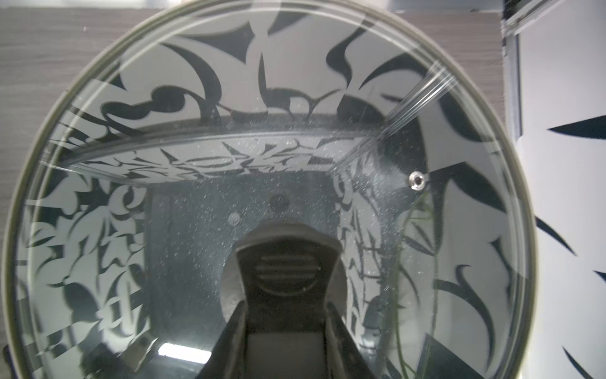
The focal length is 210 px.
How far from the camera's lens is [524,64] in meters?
0.252

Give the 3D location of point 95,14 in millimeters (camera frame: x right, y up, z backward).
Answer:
(-205, 173, -221)

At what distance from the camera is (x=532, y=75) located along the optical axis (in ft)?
0.820

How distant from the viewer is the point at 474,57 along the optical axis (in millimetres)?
233

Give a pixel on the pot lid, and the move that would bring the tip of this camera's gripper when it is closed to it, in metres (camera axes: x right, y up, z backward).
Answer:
[475, 98], offset (0.082, 0.092, -0.006)

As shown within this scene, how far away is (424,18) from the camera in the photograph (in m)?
0.229

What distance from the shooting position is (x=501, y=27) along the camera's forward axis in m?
0.239

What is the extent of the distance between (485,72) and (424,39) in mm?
211

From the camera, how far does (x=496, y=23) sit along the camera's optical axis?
0.784 feet

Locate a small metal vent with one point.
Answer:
(417, 180)

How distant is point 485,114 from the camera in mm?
99

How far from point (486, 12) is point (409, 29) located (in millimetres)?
246

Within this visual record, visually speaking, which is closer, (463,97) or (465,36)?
(463,97)

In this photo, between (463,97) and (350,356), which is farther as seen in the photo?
(463,97)

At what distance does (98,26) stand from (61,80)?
65mm

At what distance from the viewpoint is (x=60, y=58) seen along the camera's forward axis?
0.218m

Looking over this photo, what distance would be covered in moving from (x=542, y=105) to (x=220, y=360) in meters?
0.394

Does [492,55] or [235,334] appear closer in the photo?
[235,334]

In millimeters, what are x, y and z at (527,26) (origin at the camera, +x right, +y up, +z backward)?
(275, 179, -247)
